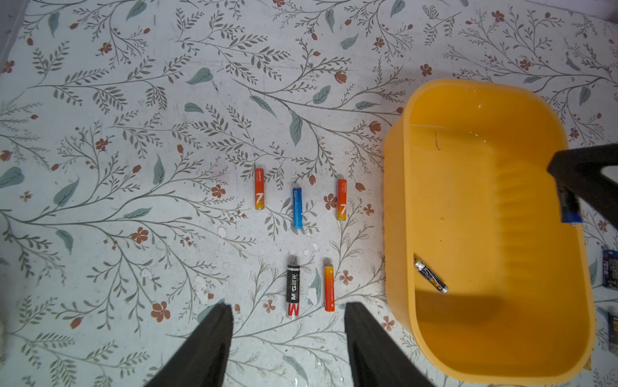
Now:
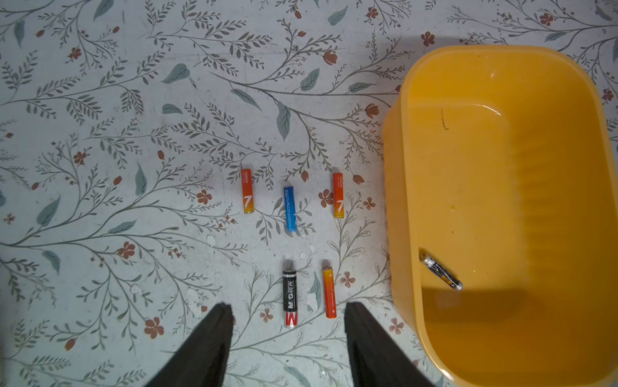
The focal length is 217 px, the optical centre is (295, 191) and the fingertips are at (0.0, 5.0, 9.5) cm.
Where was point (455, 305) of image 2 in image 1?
[441, 307]
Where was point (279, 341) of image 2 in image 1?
[280, 331]
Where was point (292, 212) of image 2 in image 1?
[299, 211]
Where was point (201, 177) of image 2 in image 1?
[217, 172]
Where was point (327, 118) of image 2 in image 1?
[335, 130]
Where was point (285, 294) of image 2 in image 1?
[289, 287]
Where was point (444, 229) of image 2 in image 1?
[434, 238]
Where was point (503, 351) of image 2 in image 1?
[482, 349]
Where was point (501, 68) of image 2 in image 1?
[487, 101]
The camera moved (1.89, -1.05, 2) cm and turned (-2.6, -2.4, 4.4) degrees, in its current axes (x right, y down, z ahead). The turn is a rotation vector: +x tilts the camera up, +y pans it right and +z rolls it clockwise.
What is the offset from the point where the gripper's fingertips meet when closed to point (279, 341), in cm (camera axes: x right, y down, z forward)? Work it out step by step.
Match in image 1: (280, 331)
Lens distortion: small
Corrected for the turn = (280, 331) rotated by (2.6, 2.4, -4.4) degrees = (299, 318)
Parallax in y = 318 - 341 = -23 px
Pixels from centre = 318 - 191 = 127 px
Depth = (focal length · move down - pixels from centre · move ahead) / parallax = (217 · (-1.05) - 127 · 2) / (-23) = (-227.85 - 254) / (-23) = -481.85 / (-23) = 20.9 cm
Right of the camera ≈ -1.4 cm
Down from the camera ≈ 13.5 cm
Offset = (right, down, depth) - fingertips = (-1.4, 13.5, 20.9) - (0.0, 5.0, 9.5) = (-1.4, 8.5, 11.4) cm
Between the fingers? no
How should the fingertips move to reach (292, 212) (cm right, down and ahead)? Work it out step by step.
Match in image 1: (299, 211)
Lens distortion: small
Corrected for the turn = (299, 211) rotated by (2.6, 2.4, -4.4) degrees = (309, 200)
Parallax in x = 309 - 292 = 17 px
Pixels from centre = 309 - 295 = 14 px
Depth = (focal length · move right - pixels from centre · move ahead) / parallax = (217 · 1.89 - 14 · 2) / 17 = (410.13 - 28) / 17 = 382.13 / 17 = 22.5 cm
Right of the camera = (x - centre x) · depth / focal length = (292 - 295) · 22.5 / 217 = -0.3 cm
Down from the camera = (y - centre y) · depth / focal length = (212 - 191) · 22.5 / 217 = 2.2 cm
Offset = (right, down, depth) - fingertips = (-0.3, 2.2, 22.5) - (0.0, 5.0, 9.5) = (-0.3, -2.8, 13.0) cm
Between the fingers? no
